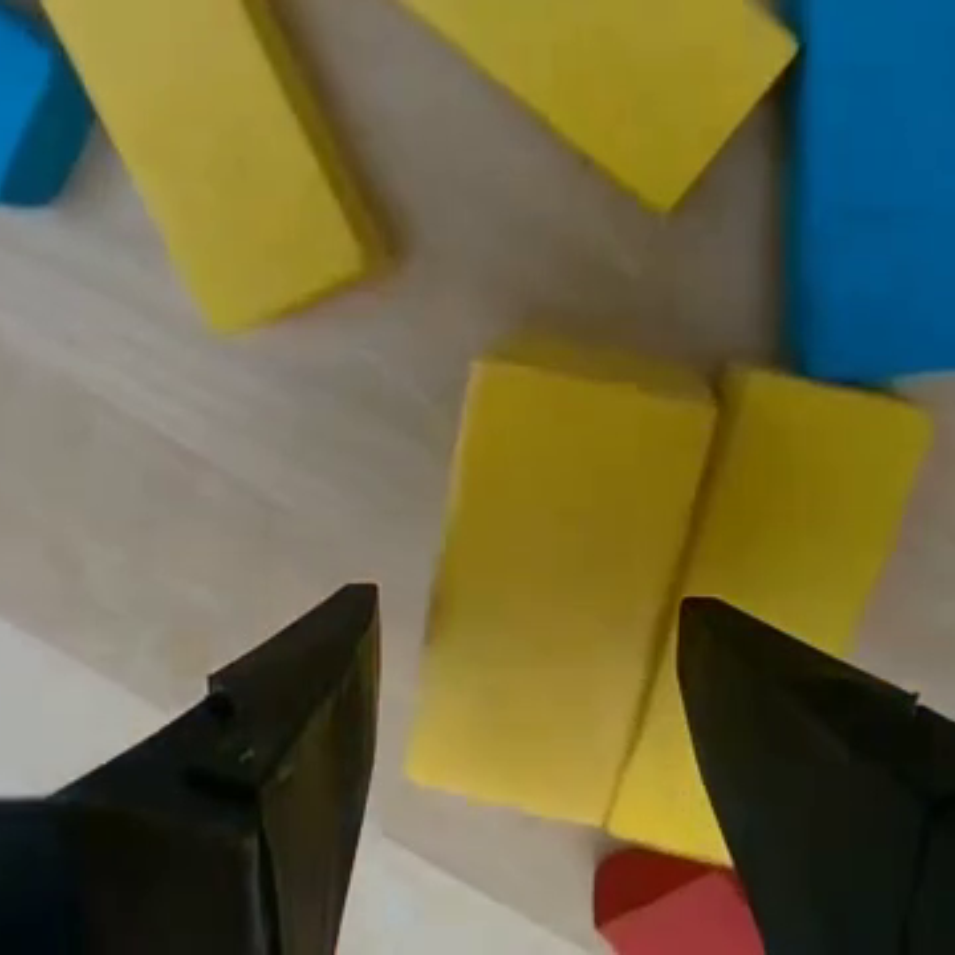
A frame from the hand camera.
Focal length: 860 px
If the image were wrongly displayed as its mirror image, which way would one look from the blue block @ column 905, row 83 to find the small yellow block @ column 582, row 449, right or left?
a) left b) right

b)

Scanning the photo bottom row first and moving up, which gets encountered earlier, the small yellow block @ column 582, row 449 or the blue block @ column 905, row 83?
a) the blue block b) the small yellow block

b)

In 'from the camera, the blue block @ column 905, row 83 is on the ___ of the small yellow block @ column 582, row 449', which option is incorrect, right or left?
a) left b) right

a)

